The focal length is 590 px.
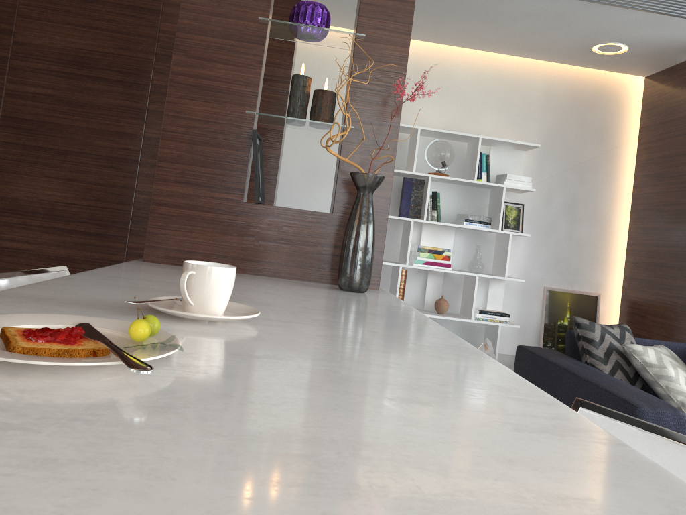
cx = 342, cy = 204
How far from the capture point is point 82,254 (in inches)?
117

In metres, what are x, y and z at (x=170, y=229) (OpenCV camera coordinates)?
(-0.52, 0.07, 1.79)

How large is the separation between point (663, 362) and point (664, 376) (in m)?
0.08

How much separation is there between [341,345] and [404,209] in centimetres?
381

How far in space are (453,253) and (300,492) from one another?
4637 millimetres

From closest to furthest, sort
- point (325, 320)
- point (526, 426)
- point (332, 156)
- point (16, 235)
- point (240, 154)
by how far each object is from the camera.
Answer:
point (526, 426), point (325, 320), point (240, 154), point (16, 235), point (332, 156)

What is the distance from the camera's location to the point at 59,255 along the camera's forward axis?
2951 mm

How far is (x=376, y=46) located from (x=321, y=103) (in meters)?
0.25

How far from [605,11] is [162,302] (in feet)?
12.3

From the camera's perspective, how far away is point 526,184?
4.72 metres

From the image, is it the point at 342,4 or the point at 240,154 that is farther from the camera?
the point at 342,4

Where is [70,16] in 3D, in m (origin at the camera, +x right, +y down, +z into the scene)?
(-1.38, -0.95, 3.00)

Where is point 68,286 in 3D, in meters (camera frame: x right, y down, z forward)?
(-0.51, 0.15, 1.09)

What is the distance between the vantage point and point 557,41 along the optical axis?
4.45m

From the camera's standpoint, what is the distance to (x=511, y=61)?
16.4ft

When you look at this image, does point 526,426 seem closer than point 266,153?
Yes

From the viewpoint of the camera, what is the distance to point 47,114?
2.97 metres

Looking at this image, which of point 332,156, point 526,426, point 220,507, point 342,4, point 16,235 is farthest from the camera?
point 332,156

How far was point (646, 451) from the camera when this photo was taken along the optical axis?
83 centimetres

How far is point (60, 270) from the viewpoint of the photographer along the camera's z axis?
1.55 metres

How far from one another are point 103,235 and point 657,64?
4.22 metres

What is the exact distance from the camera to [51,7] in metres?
2.99

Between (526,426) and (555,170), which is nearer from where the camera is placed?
(526,426)
